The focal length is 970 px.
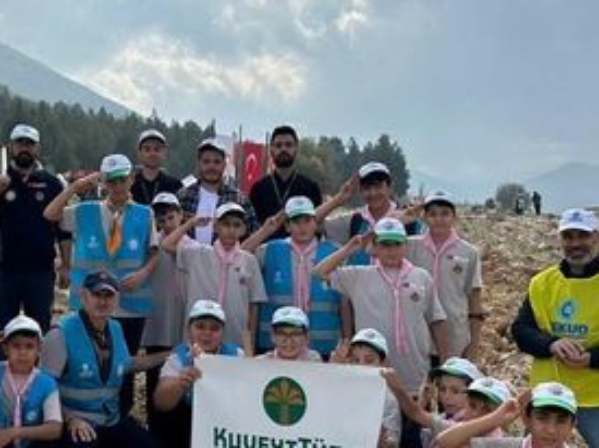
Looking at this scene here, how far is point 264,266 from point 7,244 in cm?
208

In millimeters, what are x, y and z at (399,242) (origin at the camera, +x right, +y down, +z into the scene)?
(703, 133, 7082)

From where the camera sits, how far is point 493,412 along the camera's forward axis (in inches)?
224

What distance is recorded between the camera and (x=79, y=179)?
7.85m

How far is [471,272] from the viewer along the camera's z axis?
763 centimetres

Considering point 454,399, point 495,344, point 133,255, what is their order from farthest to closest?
point 495,344
point 133,255
point 454,399

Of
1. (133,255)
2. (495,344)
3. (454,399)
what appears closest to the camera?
(454,399)

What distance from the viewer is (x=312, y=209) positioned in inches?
304

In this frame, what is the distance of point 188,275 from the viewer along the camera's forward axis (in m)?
7.66

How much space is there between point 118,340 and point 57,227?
4.32ft

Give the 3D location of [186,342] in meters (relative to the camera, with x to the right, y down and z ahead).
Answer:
(-0.88, 0.93, 7.50)

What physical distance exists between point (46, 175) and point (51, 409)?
2.07m

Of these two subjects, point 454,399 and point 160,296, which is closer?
point 454,399

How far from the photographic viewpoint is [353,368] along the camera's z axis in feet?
21.2

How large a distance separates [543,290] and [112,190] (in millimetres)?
3324

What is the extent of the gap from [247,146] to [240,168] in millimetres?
260

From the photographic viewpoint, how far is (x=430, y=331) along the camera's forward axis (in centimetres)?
728

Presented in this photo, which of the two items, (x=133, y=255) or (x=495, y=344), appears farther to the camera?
(x=495, y=344)

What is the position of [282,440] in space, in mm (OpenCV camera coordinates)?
(-123, 1475, 6628)

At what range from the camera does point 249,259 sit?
25.0ft

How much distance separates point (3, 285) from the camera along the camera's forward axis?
25.1ft

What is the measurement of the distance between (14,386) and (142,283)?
1.50 metres
